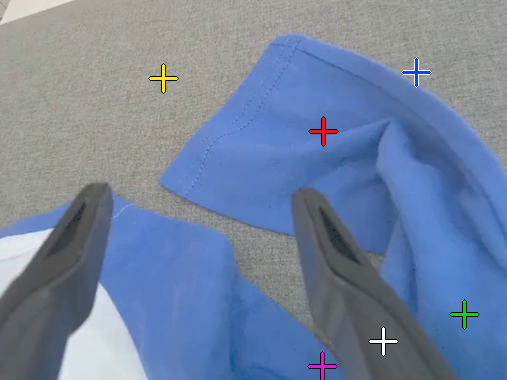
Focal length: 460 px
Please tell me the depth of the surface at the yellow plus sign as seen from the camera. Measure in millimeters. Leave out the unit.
267
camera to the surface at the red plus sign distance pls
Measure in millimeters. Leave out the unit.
206
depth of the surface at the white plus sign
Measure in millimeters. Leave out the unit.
75
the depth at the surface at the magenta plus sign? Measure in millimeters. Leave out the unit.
165
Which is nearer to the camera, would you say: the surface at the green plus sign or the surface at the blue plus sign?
surface at the green plus sign
